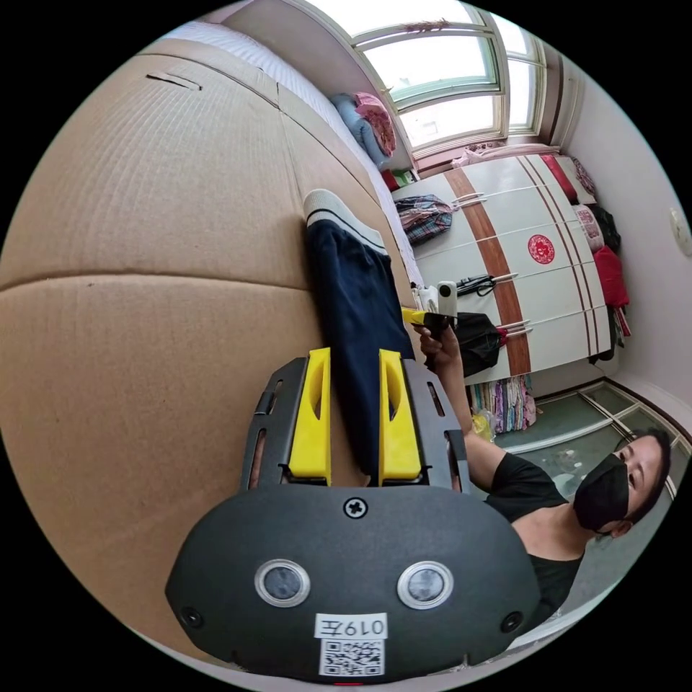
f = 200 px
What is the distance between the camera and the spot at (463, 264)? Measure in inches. 93.1 in
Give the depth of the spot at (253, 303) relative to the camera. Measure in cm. 20.3 cm
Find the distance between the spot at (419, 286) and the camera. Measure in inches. 49.8 in
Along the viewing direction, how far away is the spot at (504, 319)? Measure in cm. 218.8 cm
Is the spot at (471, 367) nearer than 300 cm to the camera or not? Yes
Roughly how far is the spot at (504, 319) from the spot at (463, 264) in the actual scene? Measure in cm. 92.8 cm
